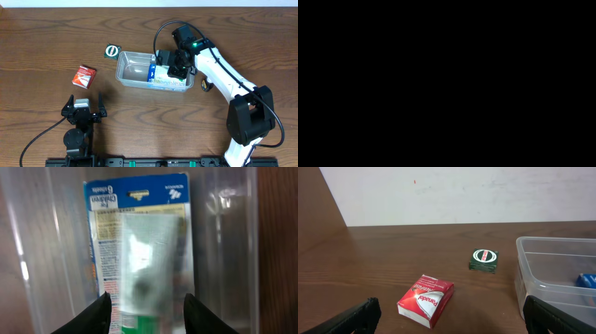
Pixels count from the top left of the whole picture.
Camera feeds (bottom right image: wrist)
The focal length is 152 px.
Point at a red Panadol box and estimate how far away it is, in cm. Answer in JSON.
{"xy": [426, 301], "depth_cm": 25.5}
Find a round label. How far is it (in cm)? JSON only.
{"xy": [485, 259], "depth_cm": 35.7}
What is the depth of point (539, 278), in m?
0.33
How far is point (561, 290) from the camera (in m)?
0.19
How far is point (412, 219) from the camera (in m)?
0.63
